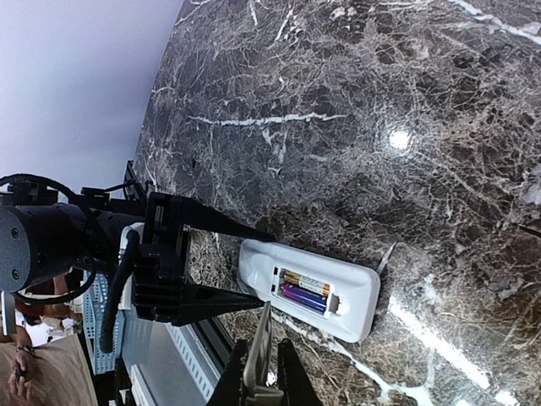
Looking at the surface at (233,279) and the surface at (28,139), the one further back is the surface at (28,139).
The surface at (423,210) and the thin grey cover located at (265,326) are 114 mm apart.
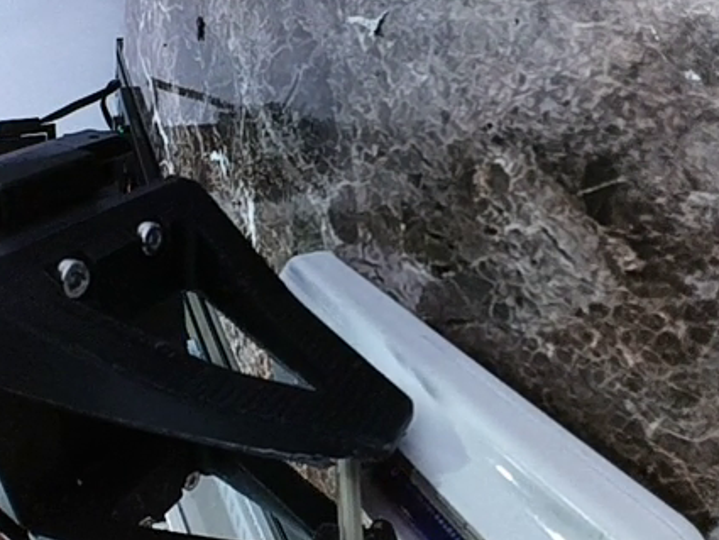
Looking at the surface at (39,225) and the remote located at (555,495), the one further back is the surface at (39,225).
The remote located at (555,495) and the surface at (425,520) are 31 mm apart.
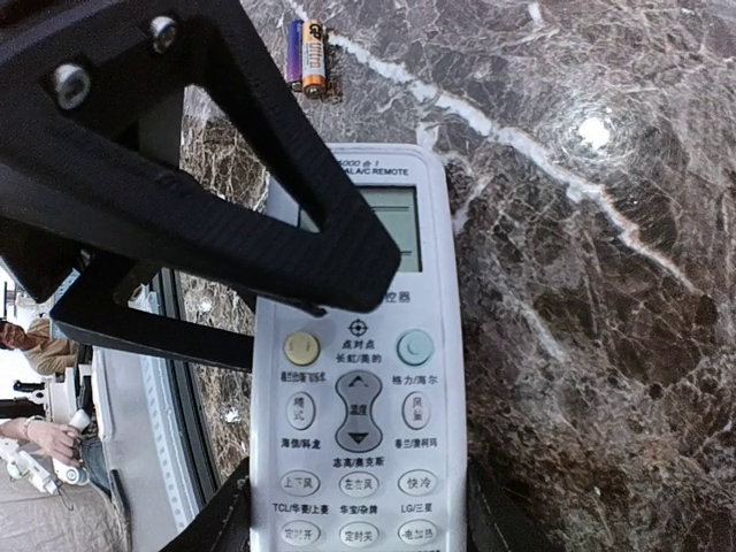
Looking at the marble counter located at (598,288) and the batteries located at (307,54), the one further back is the batteries.
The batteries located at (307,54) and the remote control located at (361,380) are 145 mm apart.
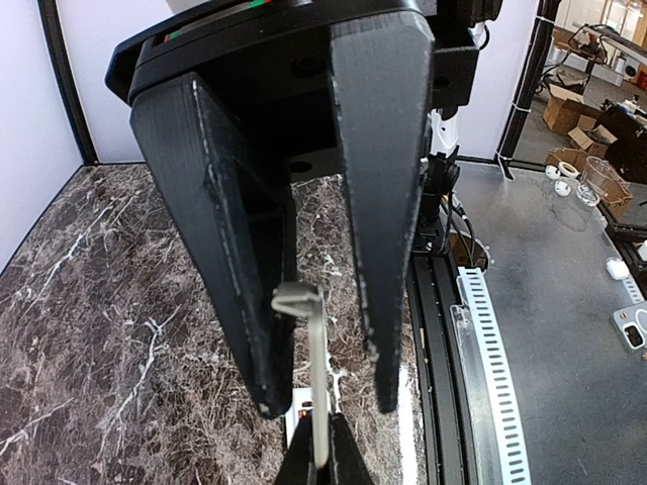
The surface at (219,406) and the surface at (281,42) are 376 mm apart.
